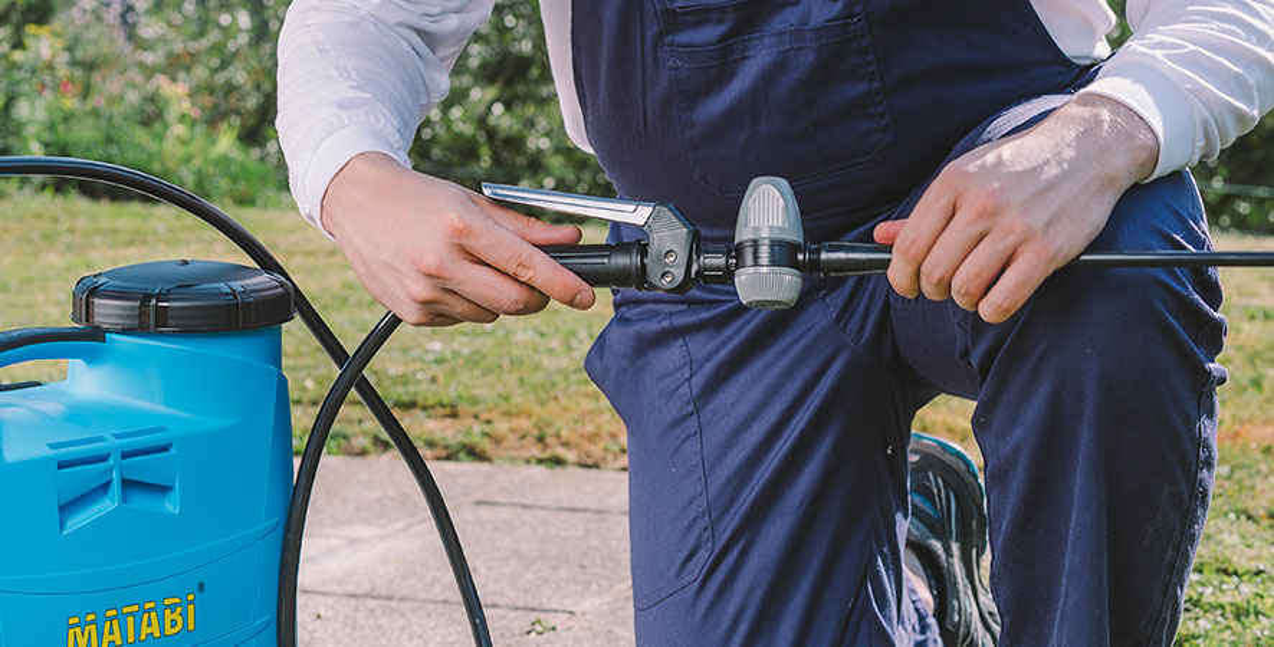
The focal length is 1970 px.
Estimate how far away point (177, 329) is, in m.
1.192
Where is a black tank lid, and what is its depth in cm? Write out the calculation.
Pixel: (183, 298)
Opposite edges: (74, 298), (289, 295)
Apparent span = √((289 - 74)² + (298 - 295)²) = 215 px
Physical span ≈ 13.1 cm
Distance from the camera = focal length × physical span / apparent span = 1970 × 13.1 / 215 = 120.0 cm
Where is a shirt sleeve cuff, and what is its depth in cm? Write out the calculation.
Pixel: (1152, 109)
Opposite edges: (1112, 59), (1195, 161)
Apparent span = √((1195 - 1112)² + (161 - 59)²) = 132 px
Physical span ≈ 7.7 cm
Distance from the camera = focal length × physical span / apparent span = 1970 × 7.7 / 132 = 114.9 cm
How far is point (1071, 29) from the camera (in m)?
1.413
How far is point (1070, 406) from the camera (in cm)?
119.1
